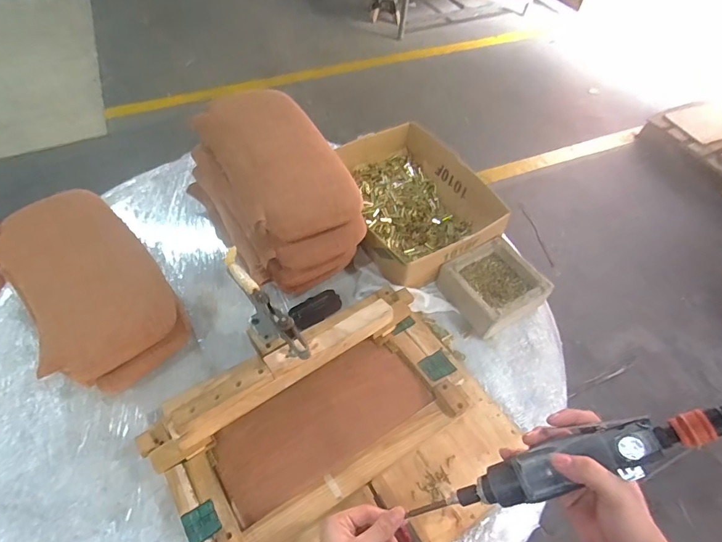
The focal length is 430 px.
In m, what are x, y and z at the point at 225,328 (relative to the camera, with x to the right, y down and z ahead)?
(-0.282, 0.120, 0.885)

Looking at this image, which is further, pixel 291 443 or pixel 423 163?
pixel 423 163

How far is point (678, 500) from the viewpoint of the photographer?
142.5cm

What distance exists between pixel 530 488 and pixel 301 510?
0.36m

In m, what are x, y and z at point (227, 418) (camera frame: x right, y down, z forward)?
(-0.211, 0.233, 0.662)

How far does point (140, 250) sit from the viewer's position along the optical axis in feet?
2.78

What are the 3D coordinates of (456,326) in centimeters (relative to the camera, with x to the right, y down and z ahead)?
(19.9, 11.6, 90.1)

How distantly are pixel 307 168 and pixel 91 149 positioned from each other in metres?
1.63

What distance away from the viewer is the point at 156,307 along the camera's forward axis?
765 mm

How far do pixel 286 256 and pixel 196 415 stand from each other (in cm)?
31.4

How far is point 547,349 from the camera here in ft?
2.89

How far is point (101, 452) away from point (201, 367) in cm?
21.4

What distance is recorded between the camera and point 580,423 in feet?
1.41

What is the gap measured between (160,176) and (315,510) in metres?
0.93

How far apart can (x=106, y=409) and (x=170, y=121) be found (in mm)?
1664

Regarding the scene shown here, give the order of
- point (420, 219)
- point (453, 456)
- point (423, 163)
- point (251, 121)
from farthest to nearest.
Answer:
point (423, 163) → point (420, 219) → point (251, 121) → point (453, 456)

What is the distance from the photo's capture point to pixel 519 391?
82.3 cm

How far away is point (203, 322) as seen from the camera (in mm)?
886

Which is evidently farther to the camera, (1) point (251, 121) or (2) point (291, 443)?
(1) point (251, 121)

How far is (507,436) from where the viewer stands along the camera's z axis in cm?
75.7

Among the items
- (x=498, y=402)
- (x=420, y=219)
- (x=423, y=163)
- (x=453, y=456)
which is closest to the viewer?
(x=453, y=456)

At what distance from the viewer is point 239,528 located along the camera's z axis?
1.994ft

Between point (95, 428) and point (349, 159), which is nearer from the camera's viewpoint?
point (95, 428)
